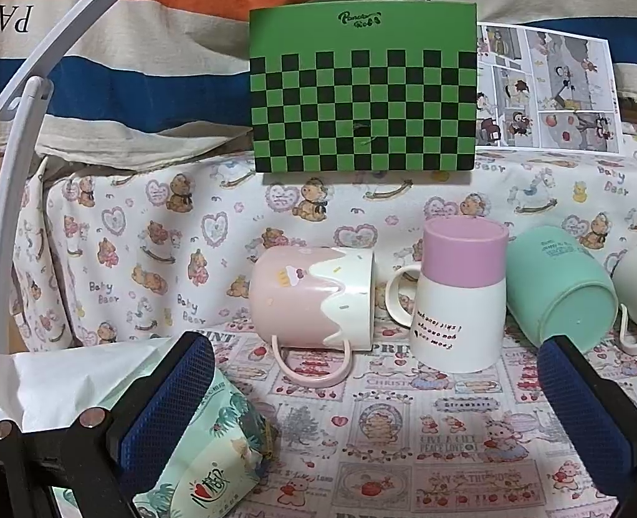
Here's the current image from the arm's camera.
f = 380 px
Compared with point 352,336, point 212,225 is farther from the lens by 2.7 inches.
The estimated depth of point 101,176 from the camera is 14.0 inches.
Of point 440,451 and point 400,290, the camera is farther from point 400,290.
The estimated distance from point 53,99 to point 352,336 is 14.8 inches.
Point 101,176 lies at a distance from point 161,192 of about 3.4 inches.
The camera sees point 53,99 at a depth of 12.1 inches.
The range from the camera to point 161,192 is 13.6 inches.
